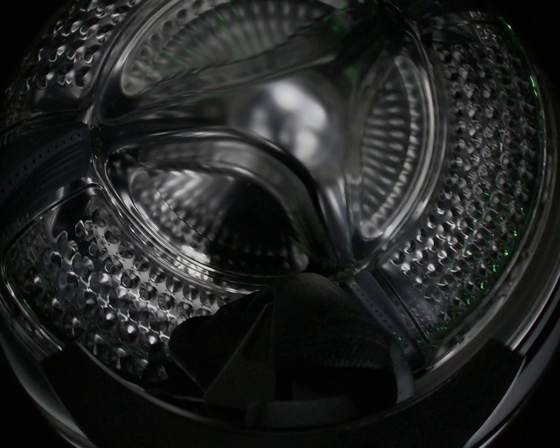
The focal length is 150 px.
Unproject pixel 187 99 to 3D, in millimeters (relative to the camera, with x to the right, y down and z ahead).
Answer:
(-83, -112, 99)

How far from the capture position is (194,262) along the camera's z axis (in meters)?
0.214

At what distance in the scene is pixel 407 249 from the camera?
211 mm

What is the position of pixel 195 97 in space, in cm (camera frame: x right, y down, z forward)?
(-7.4, -11.1, 9.9)

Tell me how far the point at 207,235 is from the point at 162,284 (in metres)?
0.097

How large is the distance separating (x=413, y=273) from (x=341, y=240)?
0.141m

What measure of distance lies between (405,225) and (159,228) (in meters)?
0.397

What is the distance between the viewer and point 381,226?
23.5cm

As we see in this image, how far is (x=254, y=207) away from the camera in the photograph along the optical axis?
0.587 ft

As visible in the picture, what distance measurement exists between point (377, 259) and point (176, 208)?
1.108 feet

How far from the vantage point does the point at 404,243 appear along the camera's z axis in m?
0.217

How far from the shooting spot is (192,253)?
0.211m

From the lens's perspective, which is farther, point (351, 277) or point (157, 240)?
point (351, 277)

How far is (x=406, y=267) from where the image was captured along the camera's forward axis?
7.95 inches

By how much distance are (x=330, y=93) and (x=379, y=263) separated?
0.892ft

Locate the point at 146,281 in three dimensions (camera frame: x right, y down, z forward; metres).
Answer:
(-0.175, 0.076, 0.151)

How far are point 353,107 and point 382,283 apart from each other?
25.6cm

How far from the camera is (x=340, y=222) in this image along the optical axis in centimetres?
18.4

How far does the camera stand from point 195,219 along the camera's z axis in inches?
7.49
